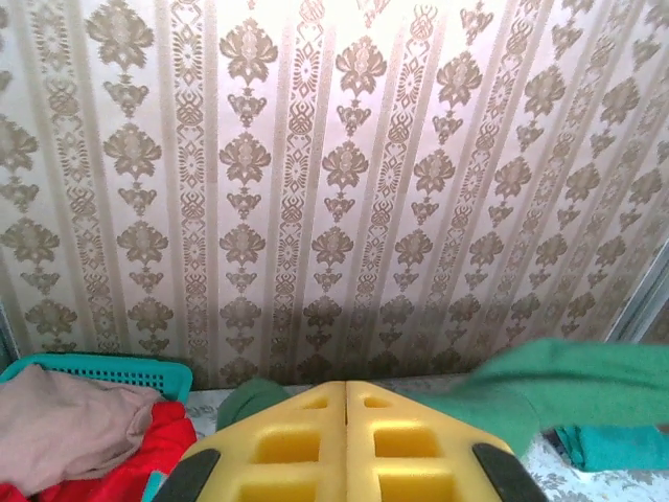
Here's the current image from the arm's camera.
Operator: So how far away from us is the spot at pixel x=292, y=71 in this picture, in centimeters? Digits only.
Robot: 51.2
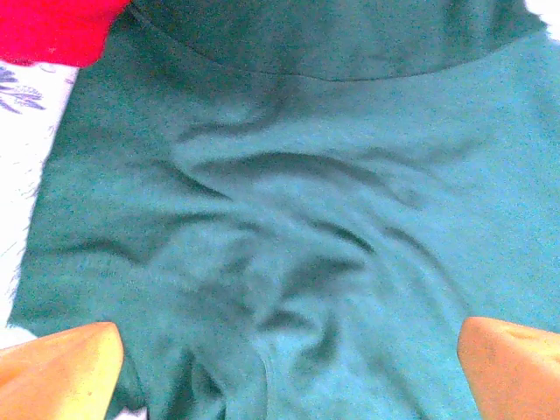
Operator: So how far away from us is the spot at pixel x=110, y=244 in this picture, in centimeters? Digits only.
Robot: 17.0
